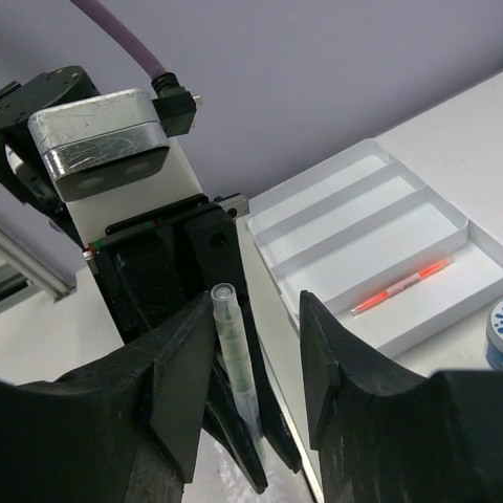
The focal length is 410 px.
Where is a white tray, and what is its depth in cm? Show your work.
Location: (354, 224)
Endpoints: (283, 299), (455, 208)
Size in the image = √((455 − 283)² + (299 − 208)²) = 195 px
True size ≈ 27.1 cm
Depth = focal length × true size ÷ size in the image = 410 × 27.1 ÷ 195 = 57.0 cm
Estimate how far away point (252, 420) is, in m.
0.18
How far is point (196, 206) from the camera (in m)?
0.20
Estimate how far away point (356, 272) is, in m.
0.58
